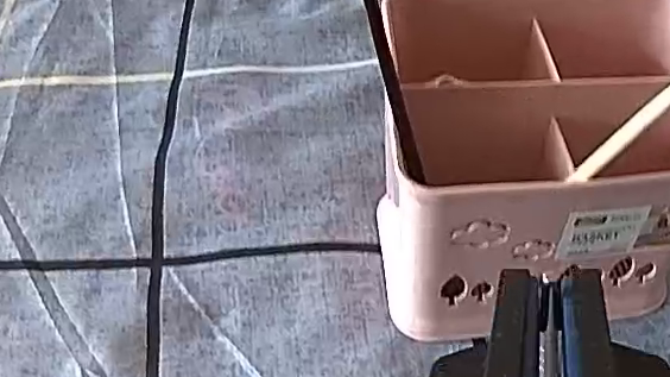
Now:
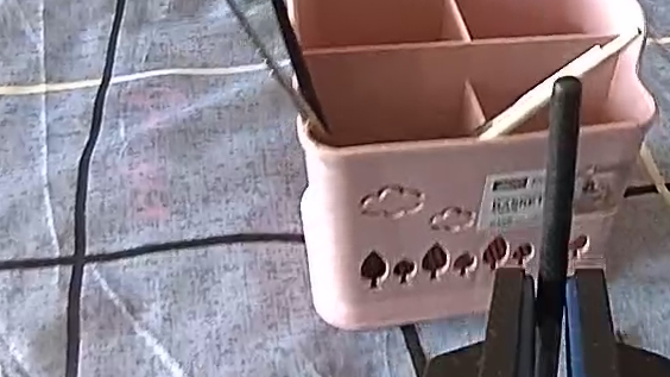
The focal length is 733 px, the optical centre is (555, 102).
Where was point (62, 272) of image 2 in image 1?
[140, 274]
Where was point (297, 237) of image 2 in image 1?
[373, 247]
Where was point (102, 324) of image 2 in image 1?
[182, 327]
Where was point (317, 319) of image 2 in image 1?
[394, 330]
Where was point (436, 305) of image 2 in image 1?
hidden
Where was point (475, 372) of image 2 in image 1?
on the gripper
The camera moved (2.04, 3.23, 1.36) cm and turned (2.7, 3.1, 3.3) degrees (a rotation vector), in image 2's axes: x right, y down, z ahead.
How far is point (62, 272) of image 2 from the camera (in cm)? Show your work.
Same point in image 1: (140, 274)
Lens distortion: too large to triangulate
Estimated depth ≈ 30.2 cm
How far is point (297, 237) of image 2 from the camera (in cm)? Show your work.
Same point in image 1: (373, 247)
Lens distortion: too large to triangulate
Estimated depth ≈ 35.9 cm
